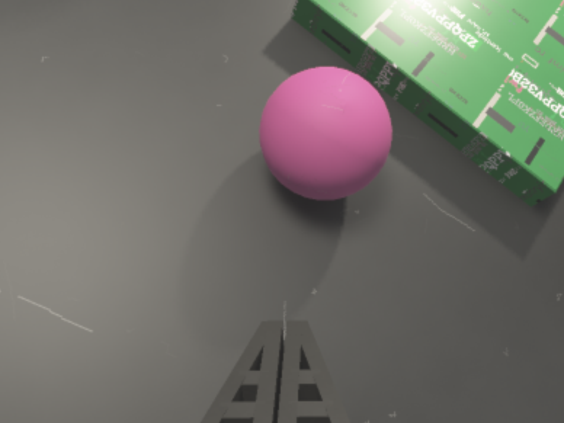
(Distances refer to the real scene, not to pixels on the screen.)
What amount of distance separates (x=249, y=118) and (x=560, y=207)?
165mm

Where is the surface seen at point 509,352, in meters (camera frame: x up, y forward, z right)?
(-0.064, 0.257, 0.103)

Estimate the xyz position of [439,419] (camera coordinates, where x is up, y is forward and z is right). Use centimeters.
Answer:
(-8.8, 24.3, 6.7)

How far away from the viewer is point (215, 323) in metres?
0.241

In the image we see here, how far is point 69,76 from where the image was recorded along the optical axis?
0.868 feet

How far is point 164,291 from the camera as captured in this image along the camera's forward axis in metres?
0.241

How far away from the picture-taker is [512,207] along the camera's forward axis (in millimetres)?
281

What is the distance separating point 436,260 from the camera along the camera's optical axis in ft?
0.870

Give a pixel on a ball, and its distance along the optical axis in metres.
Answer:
[324, 133], 0.216 metres

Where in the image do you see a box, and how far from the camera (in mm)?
(473,37), 283 mm

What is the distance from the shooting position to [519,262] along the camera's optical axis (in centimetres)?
27.2

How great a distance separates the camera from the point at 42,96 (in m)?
0.259

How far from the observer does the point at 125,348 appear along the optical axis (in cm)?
23.2
